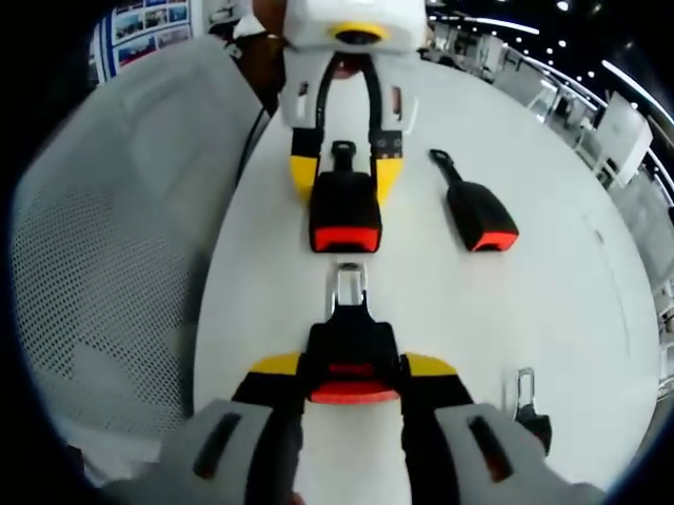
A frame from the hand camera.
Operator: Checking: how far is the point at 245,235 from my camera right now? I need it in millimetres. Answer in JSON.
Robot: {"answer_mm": 170}
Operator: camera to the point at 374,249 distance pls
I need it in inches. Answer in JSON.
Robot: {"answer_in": 6.2}
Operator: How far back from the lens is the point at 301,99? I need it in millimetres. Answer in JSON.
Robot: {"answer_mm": 123}
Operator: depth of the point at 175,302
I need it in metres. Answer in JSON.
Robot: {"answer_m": 0.134}
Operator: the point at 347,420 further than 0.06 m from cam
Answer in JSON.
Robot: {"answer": true}
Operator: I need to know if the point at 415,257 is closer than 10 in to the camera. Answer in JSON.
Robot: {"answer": true}
